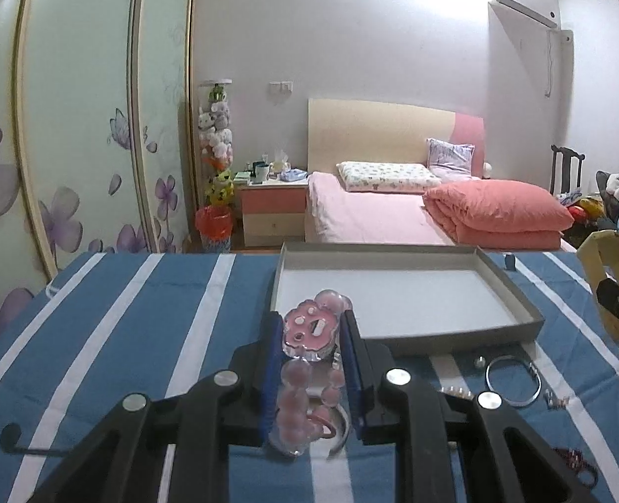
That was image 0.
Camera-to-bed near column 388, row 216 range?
Roughly 1.51 m.
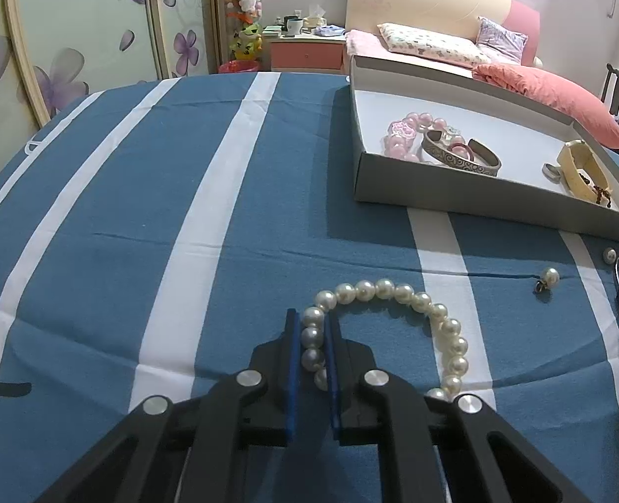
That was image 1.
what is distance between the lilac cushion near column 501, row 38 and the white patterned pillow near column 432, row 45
Roughly 0.69 m.
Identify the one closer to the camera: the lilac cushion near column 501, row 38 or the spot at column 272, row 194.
The spot at column 272, row 194.
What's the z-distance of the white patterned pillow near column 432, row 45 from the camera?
Roughly 1.31 m.
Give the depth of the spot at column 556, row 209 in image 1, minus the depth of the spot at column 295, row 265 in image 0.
-0.30 m.
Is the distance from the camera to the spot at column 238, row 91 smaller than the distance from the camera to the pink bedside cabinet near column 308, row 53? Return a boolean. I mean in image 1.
True
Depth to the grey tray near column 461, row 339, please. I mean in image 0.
Roughly 0.28 m.
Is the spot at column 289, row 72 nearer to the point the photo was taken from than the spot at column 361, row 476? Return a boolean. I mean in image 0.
False
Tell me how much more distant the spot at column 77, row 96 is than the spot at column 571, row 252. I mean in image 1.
Roughly 0.49 m.
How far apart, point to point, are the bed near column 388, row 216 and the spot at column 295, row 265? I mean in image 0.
Roughly 1.16 m.
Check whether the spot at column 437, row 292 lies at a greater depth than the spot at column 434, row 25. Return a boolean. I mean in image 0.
False
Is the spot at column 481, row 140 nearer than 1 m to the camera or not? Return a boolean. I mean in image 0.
False
